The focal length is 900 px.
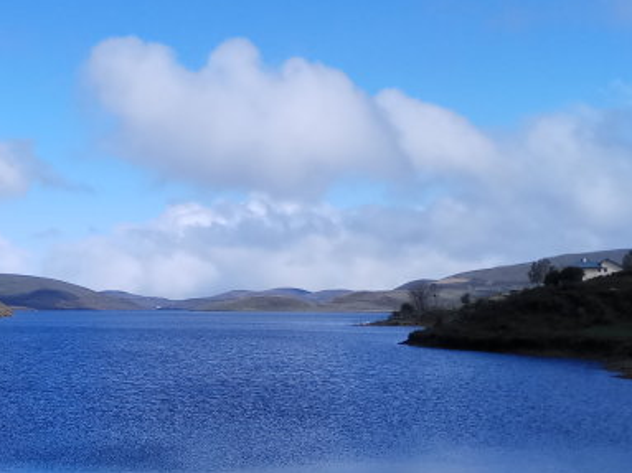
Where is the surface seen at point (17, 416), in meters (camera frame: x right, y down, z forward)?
(-18.30, 11.09, 54.39)

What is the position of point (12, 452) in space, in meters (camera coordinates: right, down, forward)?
(-14.16, 10.13, 41.47)

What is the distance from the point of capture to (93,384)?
7539 cm

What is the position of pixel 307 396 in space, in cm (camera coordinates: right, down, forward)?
(-69, 1217, 6951)

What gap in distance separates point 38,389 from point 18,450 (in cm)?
3031

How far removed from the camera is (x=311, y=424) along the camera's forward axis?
2104 inches

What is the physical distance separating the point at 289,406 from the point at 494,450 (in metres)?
20.9

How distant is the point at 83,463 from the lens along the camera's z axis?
39036 mm

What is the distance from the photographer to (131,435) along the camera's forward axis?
4707 centimetres

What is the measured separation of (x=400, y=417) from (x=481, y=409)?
7.24m

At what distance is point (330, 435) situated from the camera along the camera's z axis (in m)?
48.9

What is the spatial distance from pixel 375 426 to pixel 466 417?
690 cm

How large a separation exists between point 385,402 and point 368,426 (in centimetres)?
1185

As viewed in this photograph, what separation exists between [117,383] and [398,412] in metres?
28.7

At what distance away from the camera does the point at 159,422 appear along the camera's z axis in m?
52.4

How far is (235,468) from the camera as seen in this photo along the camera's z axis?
38854mm

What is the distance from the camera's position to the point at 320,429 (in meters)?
51.4

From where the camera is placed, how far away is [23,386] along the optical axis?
241 ft
